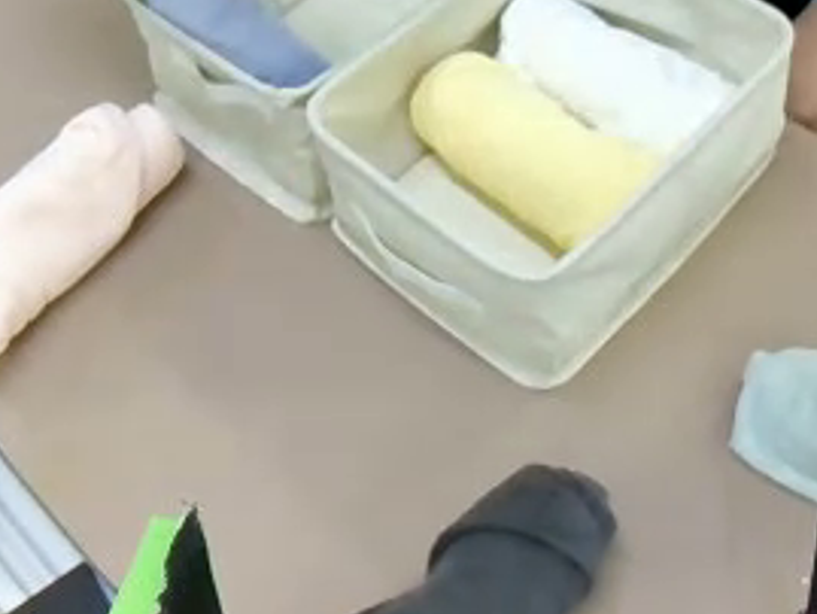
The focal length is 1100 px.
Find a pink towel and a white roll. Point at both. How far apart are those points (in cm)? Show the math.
Pink towel: at (62, 214), depth: about 75.8 cm
White roll: at (624, 80), depth: about 77.2 cm
Difference in the image plane: about 41.9 cm
Depth difference = 77.2 - 75.8 = 1.4 cm
Distance = sqrt(difference in the image plane^2 + depth difference^2) = sqrt(41.9^2 + 1.4^2) = 41.9 cm
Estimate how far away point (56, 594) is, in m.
0.79
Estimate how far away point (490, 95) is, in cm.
78.0
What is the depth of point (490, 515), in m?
0.61
